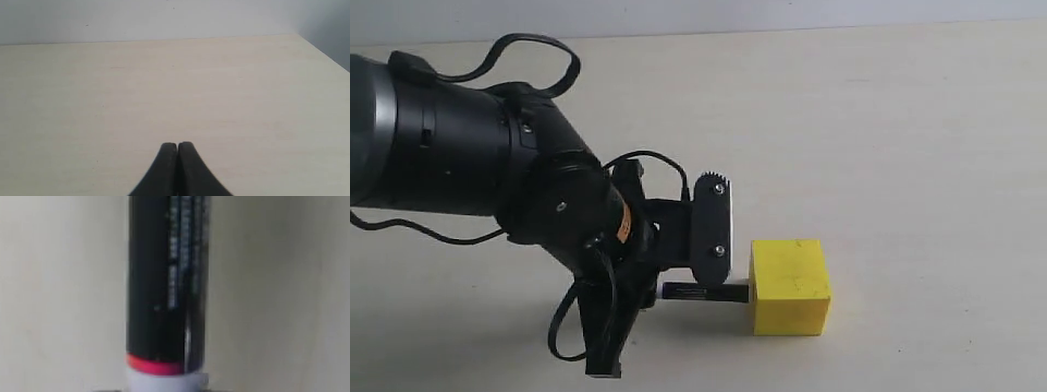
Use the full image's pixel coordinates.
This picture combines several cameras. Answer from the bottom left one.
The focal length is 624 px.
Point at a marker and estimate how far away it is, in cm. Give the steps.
Location: (167, 265)
Endpoints: (129, 300), (205, 302)
Apparent size = sqrt((205 - 129)**2 + (302 - 300)**2) = 76 px
True size ~ 1.3 cm
Depth = focal length * true size / apparent size = 624 * 1.3 / 76 = 10.7 cm
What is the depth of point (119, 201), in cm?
14.7
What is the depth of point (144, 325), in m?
0.10
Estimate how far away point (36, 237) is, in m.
0.15
